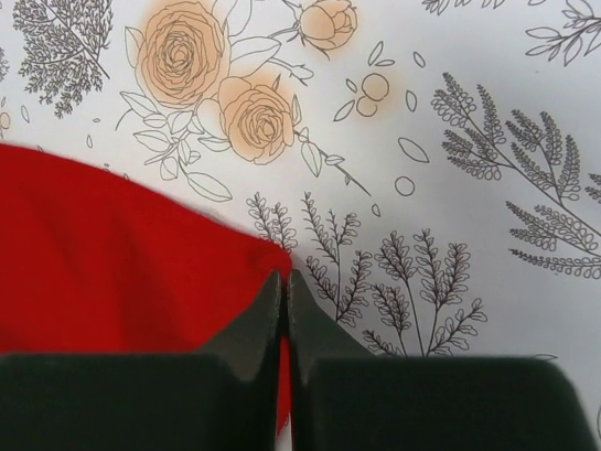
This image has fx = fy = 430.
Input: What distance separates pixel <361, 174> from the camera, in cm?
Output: 14.1cm
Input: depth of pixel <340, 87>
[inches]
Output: 5.5in
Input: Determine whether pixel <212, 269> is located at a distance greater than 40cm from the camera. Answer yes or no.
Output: no
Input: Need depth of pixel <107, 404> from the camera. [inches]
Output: 1.2in
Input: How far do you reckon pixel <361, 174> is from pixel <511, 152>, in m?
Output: 0.044m
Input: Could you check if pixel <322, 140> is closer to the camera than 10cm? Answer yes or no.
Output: no
